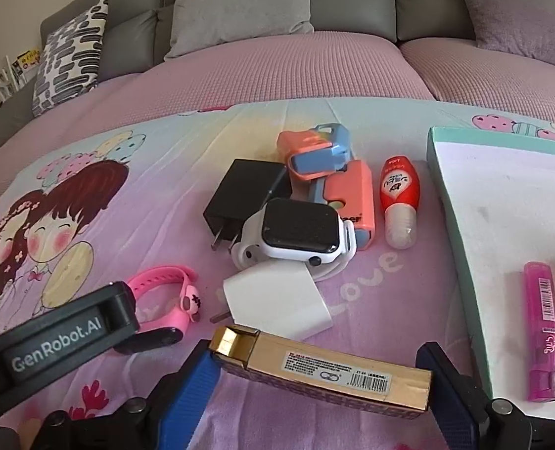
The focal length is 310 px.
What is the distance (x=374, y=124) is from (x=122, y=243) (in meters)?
0.246

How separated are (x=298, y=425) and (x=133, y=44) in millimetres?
1186

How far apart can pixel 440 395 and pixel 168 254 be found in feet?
0.595

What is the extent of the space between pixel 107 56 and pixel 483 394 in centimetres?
126.4

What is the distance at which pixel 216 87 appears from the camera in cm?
44.8

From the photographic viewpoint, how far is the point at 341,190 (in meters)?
0.188

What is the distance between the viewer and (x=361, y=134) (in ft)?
0.854

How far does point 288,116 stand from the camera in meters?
0.307

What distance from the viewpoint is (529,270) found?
12.6 centimetres

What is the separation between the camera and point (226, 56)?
22.57 inches

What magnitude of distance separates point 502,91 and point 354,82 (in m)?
0.239

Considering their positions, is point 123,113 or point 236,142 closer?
point 236,142

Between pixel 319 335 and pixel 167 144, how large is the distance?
0.266 metres

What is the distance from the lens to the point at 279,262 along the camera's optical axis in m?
0.144

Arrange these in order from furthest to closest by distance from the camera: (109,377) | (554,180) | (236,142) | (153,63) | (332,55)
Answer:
(153,63)
(332,55)
(236,142)
(554,180)
(109,377)

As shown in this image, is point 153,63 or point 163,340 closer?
point 163,340

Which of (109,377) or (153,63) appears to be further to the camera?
(153,63)

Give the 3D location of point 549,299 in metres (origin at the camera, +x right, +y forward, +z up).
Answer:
(0.143, 0.109, -0.035)

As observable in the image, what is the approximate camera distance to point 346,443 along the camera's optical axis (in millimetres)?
103

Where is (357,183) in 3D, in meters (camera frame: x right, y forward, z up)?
(0.050, 0.189, 0.027)

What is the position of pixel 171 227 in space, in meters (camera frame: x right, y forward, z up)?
(-0.079, 0.217, -0.001)

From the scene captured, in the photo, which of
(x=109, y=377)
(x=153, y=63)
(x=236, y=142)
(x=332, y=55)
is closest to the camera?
(x=109, y=377)

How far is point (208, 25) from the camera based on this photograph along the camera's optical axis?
0.668 meters
